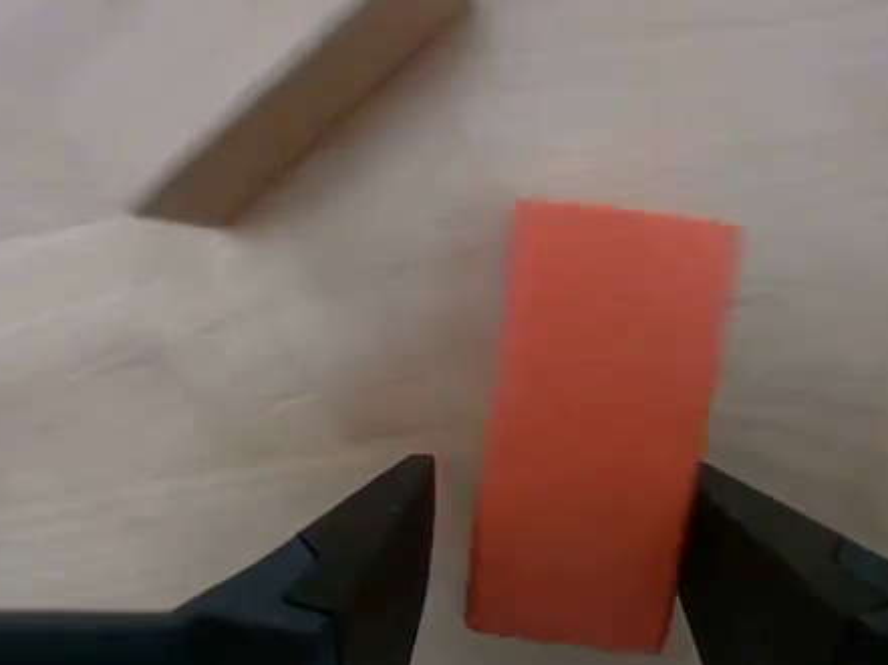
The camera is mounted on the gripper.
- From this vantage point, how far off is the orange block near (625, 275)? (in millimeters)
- about 89 mm
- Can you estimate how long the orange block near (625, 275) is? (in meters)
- about 0.061 m
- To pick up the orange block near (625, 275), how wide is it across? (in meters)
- about 0.030 m
